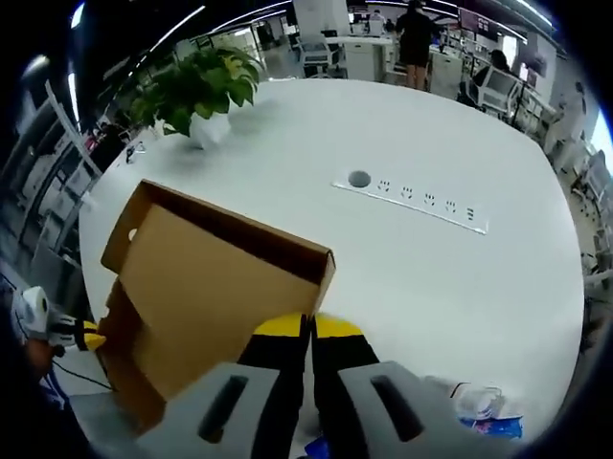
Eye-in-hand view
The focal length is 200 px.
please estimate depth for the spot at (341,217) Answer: 309 mm
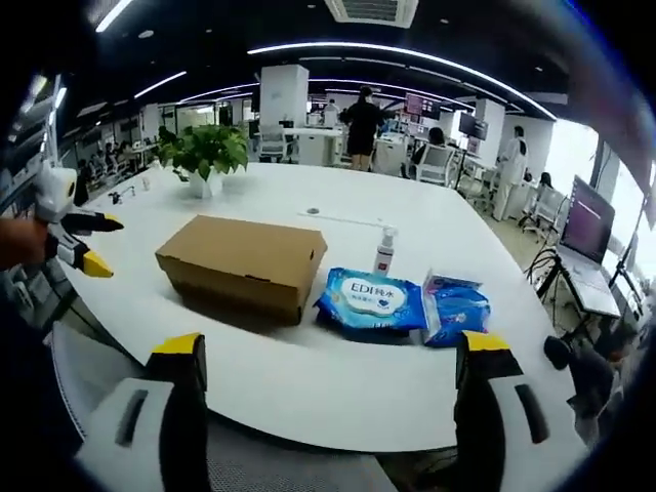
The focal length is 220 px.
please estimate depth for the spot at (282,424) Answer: 194 mm
